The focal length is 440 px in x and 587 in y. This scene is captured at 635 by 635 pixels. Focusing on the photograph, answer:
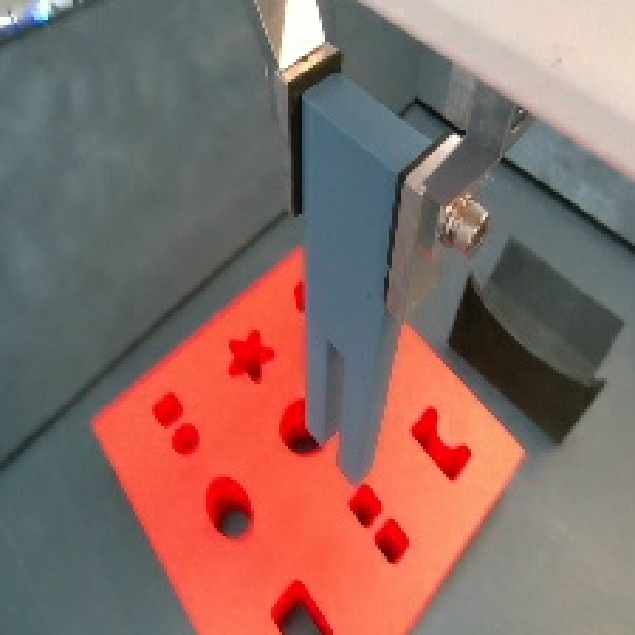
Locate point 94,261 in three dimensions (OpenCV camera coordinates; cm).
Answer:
(-19.8, -3.8, 39.6)

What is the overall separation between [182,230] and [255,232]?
0.08m

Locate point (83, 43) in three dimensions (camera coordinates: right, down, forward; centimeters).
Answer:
(-20.4, -17.9, 39.0)

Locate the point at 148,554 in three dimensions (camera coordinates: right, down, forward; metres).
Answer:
(-0.129, 0.135, 0.334)

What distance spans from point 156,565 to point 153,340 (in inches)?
6.30

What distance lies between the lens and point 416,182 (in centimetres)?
10.8

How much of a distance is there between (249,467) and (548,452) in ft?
0.84

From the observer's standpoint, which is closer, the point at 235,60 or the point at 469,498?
the point at 469,498

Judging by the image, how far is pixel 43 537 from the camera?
339mm

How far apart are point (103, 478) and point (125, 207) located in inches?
7.13

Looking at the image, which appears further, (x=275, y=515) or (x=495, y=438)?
(x=495, y=438)

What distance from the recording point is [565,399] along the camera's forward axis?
34.9 cm

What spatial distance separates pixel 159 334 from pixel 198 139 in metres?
0.15

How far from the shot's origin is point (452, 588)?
0.32 m

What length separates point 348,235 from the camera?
145mm

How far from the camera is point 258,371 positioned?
0.39 metres

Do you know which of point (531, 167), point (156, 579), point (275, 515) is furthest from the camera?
point (531, 167)

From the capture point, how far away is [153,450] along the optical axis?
32.0 centimetres

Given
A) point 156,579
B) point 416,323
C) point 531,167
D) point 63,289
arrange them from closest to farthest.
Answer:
1. point 156,579
2. point 63,289
3. point 416,323
4. point 531,167

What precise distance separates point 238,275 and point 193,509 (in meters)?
0.21

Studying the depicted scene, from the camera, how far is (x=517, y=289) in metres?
0.44

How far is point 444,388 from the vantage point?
1.133ft
